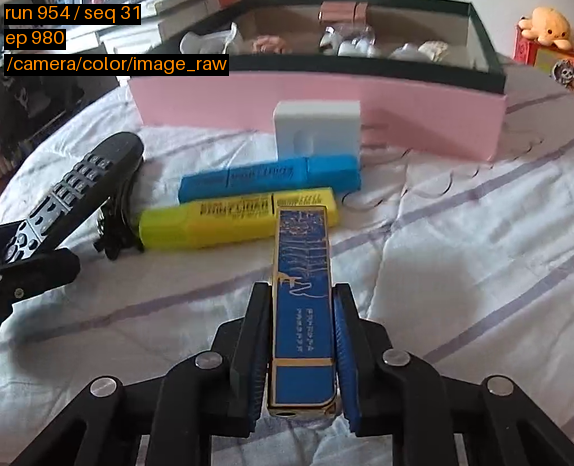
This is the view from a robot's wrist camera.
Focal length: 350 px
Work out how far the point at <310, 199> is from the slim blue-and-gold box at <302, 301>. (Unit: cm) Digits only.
7.5

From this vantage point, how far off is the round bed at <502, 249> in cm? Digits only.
14.0

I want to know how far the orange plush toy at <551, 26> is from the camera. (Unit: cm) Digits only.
68.9

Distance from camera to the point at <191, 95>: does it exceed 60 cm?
No.

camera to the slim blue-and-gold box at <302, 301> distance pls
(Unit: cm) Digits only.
10.4

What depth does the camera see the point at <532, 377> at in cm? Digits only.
9.8

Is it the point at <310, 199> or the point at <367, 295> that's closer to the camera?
point at <367, 295>

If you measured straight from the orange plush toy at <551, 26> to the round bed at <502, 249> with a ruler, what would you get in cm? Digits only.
109.2

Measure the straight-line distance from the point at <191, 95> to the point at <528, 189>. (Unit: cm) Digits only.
23.3

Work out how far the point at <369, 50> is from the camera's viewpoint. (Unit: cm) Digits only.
19.3

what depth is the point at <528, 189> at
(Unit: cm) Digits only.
16.2

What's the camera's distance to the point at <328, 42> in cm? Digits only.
29.0

